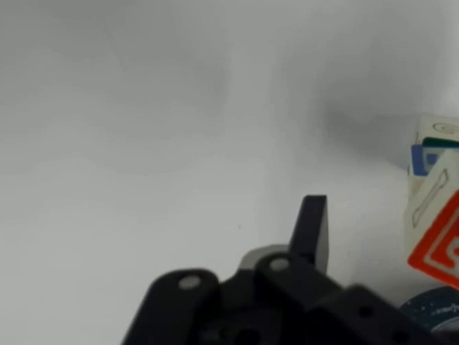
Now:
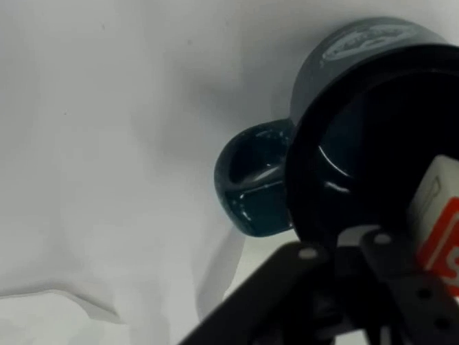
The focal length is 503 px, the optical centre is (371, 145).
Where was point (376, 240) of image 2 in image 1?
on the gripper
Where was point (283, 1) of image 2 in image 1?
[403, 248]
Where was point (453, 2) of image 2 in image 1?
out of view
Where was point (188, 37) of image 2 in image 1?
hidden
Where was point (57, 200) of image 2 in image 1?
hidden
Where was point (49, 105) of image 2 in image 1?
[165, 271]
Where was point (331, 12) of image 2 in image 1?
hidden
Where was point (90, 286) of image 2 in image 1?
out of view
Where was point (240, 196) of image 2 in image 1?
out of view
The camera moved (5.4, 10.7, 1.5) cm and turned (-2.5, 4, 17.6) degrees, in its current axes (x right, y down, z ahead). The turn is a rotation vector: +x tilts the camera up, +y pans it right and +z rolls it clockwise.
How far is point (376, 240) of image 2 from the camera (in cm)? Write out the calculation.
Same point in image 1: it moves with the camera, so can't triangulate
Depth ≈ 12.6 cm
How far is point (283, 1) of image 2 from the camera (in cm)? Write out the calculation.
Same point in image 1: (403, 248)
Lens distortion: small
With the camera's turn undone = (403, 248) rotated by (2.5, -4, -17.6) degrees = (394, 216)
Disparity in y = 216 - 1 = 215 px
Pixels from centre = 216 - 145 = 71 px
Depth = (focal length × move down - pixels from centre × move ahead) / disparity = (503 × 10.7 - 71 × 1.5) / 215 = (5382.1 - 106.5) / 215 = 5275.6 / 215 = 24.5 cm
